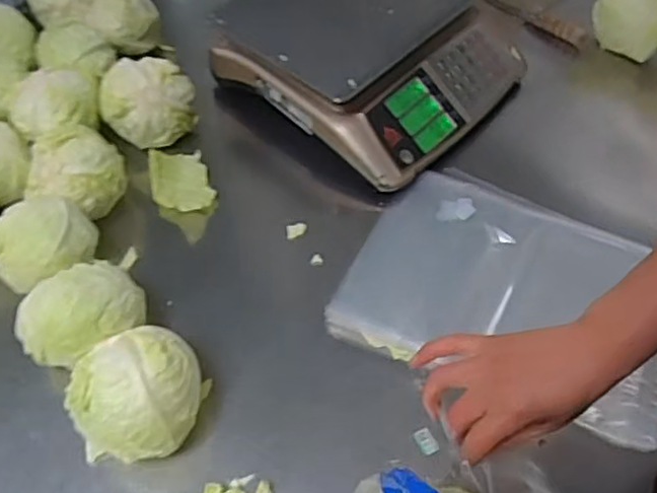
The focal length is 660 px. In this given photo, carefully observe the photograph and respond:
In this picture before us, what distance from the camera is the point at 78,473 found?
636 mm

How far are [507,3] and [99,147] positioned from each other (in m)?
0.695

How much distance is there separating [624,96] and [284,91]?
548mm

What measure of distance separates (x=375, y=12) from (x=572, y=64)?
0.355 metres

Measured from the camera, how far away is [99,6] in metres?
0.924

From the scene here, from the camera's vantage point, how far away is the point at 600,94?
1.034m

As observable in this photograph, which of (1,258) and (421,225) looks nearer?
(1,258)

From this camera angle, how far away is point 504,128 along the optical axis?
111.2 centimetres

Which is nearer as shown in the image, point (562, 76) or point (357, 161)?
point (357, 161)

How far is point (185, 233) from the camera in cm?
82.0

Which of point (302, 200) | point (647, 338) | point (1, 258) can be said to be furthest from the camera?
point (302, 200)

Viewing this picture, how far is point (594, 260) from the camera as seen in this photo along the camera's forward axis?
0.766m

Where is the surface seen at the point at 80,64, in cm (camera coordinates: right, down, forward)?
(-32.1, -23.6, 86.7)

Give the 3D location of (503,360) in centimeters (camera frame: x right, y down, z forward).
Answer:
(13.2, 8.6, 49.5)

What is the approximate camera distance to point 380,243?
79.6 centimetres

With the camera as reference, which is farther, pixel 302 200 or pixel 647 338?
pixel 302 200

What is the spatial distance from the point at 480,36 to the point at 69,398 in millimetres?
725

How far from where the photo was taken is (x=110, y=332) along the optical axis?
0.646 meters

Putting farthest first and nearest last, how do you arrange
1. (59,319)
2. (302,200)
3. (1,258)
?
1. (302,200)
2. (1,258)
3. (59,319)

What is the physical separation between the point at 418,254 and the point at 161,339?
326 mm

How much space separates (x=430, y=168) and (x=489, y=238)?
126 mm

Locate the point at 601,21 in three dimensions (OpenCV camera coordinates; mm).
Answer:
(420, -345, 1001)

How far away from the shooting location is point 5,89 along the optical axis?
830mm
